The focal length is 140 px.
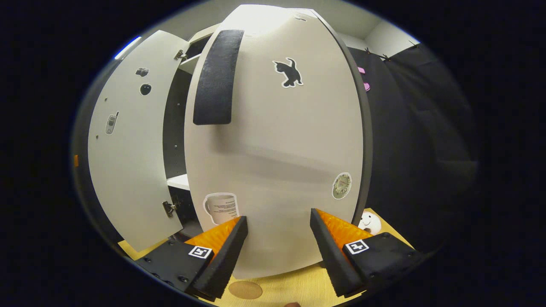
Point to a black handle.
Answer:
(215,79)

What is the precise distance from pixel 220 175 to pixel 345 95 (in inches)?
8.09

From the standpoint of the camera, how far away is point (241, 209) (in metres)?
0.147

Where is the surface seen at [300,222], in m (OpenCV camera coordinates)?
(0.037, 0.103, 0.164)

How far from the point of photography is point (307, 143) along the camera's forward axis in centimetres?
15.3

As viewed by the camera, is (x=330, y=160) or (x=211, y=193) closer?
(x=211, y=193)

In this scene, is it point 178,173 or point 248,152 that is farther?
point 178,173

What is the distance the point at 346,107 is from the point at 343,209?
0.174 metres

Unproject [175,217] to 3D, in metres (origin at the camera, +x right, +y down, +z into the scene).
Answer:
(-0.307, 0.216, 0.301)

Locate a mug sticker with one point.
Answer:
(221,208)

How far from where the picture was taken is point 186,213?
14.35 inches

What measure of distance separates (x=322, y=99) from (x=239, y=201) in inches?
6.90

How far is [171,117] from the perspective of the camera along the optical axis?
1.048 feet

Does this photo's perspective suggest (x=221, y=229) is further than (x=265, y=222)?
No

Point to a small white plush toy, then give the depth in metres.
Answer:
(369, 221), 0.366 metres

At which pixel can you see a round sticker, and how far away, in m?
(341,186), 0.169 m

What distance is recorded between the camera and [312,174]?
15.8cm

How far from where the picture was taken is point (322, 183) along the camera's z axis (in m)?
0.162

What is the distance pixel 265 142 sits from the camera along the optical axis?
0.476 ft

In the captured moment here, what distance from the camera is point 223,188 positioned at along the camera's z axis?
0.460 feet

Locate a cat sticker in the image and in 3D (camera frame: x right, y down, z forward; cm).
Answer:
(288, 72), at (2.0, -12.1, 14.1)

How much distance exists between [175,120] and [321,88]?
1.403 ft
